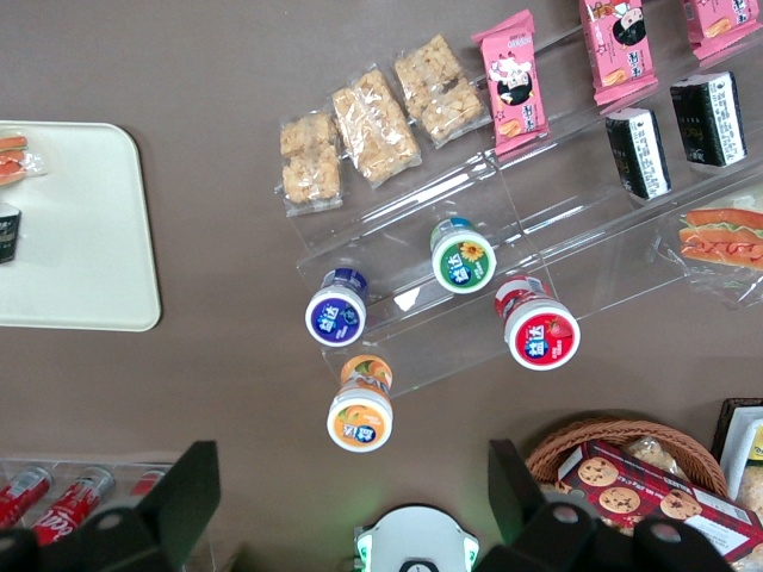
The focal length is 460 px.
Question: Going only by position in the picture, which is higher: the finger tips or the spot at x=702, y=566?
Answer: the finger tips

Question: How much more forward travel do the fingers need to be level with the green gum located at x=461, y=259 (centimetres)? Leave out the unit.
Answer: 25.8

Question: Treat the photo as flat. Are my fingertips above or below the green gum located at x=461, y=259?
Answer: below

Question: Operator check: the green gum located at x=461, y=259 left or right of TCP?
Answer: right

